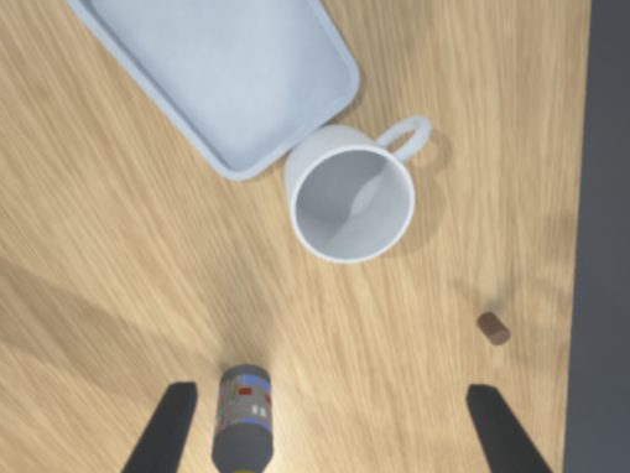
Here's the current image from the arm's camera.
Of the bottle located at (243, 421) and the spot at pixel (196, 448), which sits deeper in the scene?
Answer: The spot at pixel (196, 448), I'd say.
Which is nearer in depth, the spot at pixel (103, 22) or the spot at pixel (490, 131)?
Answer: That's the spot at pixel (103, 22).
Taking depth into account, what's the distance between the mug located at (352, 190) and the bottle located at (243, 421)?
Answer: approx 23.2 centimetres
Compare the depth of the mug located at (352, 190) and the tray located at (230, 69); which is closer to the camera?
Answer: The tray is nearer the lens.
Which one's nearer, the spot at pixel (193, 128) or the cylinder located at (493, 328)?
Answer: The spot at pixel (193, 128), by the look of it.
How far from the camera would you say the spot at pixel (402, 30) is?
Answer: Depth: 28.3 centimetres.
